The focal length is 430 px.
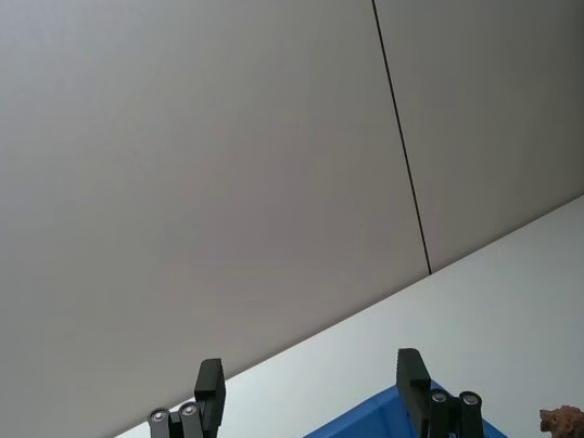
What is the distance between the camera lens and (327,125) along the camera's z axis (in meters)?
0.57

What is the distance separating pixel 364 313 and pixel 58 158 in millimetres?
442

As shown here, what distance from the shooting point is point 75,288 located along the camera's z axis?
1.565 feet

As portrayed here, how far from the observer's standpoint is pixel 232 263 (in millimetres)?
549

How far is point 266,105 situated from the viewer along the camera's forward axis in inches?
21.10

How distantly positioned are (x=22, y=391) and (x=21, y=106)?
31.2 cm

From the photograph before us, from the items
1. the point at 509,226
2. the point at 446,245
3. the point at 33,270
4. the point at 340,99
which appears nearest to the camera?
the point at 33,270

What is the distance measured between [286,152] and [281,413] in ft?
1.03

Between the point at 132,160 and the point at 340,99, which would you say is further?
the point at 340,99

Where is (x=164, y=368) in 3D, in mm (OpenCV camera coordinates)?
(-160, 188, 532)

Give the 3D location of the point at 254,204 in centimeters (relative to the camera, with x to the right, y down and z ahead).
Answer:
(-4.8, -1.9, 54.9)

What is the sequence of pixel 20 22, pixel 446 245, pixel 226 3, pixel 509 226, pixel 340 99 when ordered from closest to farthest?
pixel 20 22 < pixel 226 3 < pixel 340 99 < pixel 446 245 < pixel 509 226

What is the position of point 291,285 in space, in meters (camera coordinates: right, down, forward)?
(-0.001, 0.092, 0.588)

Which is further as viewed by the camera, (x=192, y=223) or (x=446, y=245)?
(x=446, y=245)

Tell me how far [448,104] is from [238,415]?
0.52 meters

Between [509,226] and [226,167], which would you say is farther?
[509,226]

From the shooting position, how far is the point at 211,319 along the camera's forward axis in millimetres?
548

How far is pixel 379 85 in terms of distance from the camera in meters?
0.59

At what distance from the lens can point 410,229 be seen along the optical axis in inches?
25.85

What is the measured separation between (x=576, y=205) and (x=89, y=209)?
78.6 cm

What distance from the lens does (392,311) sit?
0.61 meters

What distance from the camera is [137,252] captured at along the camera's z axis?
0.50 meters

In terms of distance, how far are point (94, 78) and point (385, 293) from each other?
48.7 cm
